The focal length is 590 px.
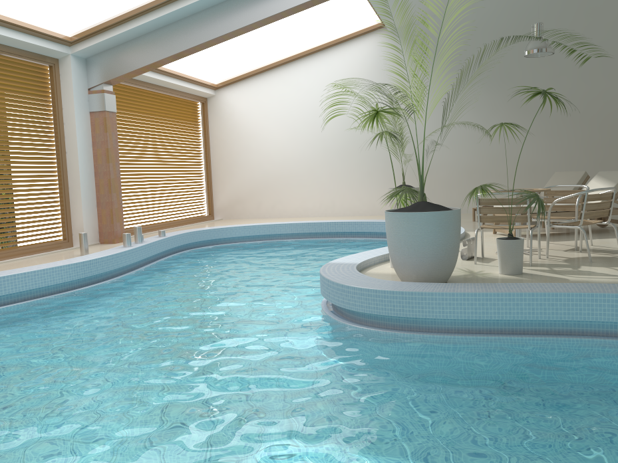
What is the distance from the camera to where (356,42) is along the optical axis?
13.4 metres

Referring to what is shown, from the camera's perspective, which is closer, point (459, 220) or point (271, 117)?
point (459, 220)

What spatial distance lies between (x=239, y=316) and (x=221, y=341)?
813mm

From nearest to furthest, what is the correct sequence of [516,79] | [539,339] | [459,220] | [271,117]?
[539,339]
[459,220]
[516,79]
[271,117]

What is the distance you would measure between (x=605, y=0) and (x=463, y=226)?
5976 millimetres

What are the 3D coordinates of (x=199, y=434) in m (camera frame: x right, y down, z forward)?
(-0.54, 1.00, 2.92)

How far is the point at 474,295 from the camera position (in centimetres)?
432

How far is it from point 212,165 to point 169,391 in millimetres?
11524

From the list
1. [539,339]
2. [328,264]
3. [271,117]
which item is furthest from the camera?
[271,117]

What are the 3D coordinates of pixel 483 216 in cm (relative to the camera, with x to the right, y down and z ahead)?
(181, -16, 607)

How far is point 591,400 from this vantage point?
3.07 meters

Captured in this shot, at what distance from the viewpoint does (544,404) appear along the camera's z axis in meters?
3.05

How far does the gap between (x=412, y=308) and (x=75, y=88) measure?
23.9 feet

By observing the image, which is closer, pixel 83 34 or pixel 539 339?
pixel 539 339

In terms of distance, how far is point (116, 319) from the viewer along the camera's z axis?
5.46m

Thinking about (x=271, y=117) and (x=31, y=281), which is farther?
(x=271, y=117)

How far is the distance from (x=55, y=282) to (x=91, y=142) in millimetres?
3690

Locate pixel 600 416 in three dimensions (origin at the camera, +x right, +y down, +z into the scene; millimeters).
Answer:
(1428, 909, 2877)

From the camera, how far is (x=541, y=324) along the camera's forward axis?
433 centimetres

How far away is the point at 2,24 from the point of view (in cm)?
795

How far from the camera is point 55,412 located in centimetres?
329

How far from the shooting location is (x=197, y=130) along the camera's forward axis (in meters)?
14.5

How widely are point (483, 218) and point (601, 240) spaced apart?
7.71ft
